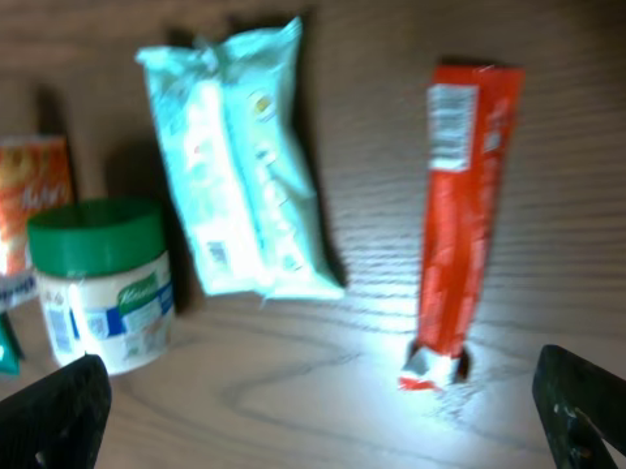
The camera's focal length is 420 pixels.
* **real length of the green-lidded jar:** 95 mm
